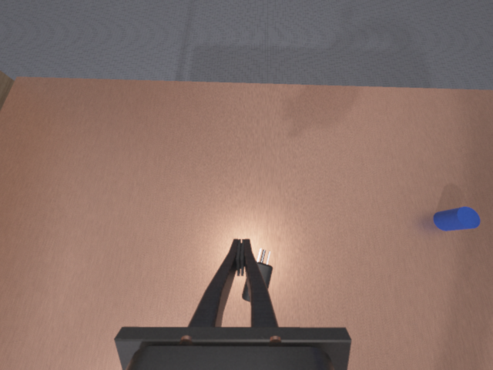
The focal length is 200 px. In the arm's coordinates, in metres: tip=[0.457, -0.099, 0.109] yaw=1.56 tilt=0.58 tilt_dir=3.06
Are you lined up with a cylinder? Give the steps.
Cylinder: pixel (457, 219)
Spot straight below the gripper: (243, 248)
Error right in the image ~ 0.294 m
Error up in the image ~ 0.033 m
Image right, in the arm's axes = (cos(yaw), sin(yaw)) = (cos(1.56), sin(1.56)) = (0.011, 1.000)
Image up, in the arm's axes = (-sin(yaw), cos(yaw)) = (-1.000, 0.011)
Move = error right * image right + error up * image up = 0.294 * (0.011, 1.000) + 0.033 * (-1.000, 0.011) = (-0.030, 0.294) m
Goal = tip + move = (0.457, -0.099) + (-0.030, 0.294) = (0.427, 0.195) m
Distance to move = sqrt((-0.030)**2 + 0.294**2) = 0.296 m
Lined up (within 0.02 m)? 0.296 >= 0.02, so no
